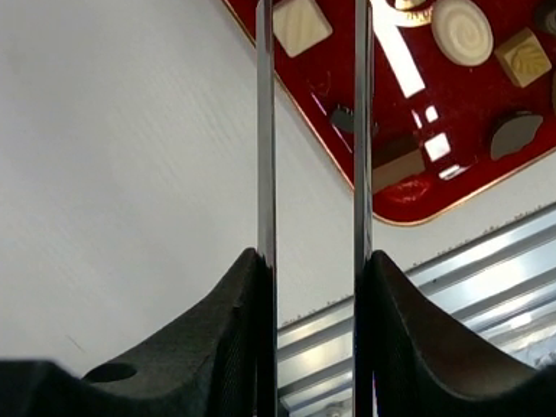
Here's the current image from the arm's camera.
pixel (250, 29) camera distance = 287 mm
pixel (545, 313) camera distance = 358 mm
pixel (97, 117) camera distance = 317 mm
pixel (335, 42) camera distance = 288 mm
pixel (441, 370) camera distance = 72 mm
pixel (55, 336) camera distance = 386 mm
